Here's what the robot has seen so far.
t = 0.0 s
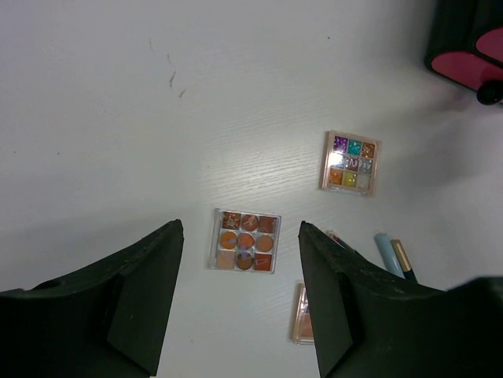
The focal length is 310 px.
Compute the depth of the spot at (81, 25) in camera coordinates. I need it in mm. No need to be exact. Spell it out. Two hundred ninety-four millimetres
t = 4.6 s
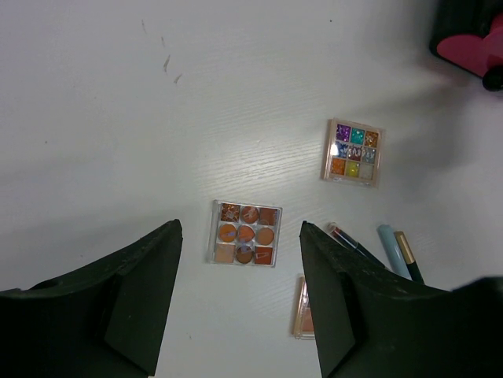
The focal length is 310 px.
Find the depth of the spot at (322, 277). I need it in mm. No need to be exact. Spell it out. One hundred five millimetres
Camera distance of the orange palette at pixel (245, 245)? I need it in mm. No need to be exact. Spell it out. Three hundred twenty-five millimetres
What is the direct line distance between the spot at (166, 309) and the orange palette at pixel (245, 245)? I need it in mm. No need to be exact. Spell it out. One hundred ninety-seven millimetres
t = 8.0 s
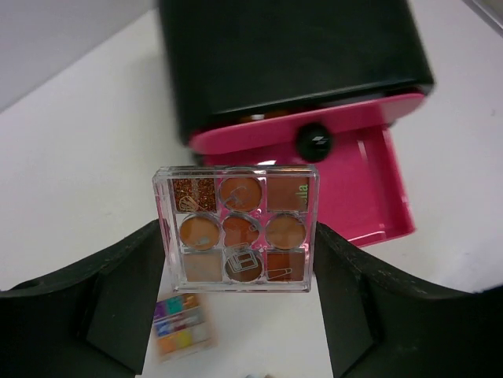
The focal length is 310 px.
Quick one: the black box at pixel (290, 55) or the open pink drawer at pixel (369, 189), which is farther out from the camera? The open pink drawer
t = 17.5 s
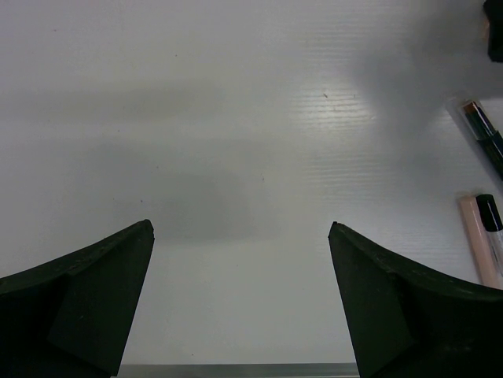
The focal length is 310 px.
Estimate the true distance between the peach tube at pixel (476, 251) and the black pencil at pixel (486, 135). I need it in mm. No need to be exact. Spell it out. One hundred thirteen millimetres
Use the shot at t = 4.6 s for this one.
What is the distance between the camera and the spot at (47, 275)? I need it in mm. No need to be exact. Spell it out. Two hundred seventy-five millimetres
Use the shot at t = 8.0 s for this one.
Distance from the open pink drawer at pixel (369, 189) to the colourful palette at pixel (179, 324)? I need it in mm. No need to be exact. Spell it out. Two hundred fifty-five millimetres
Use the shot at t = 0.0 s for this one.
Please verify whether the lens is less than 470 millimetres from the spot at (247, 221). Yes
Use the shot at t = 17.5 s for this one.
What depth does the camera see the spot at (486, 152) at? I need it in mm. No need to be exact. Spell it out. Two hundred seventy-seven millimetres
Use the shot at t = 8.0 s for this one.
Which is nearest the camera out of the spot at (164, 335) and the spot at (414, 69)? The spot at (414, 69)
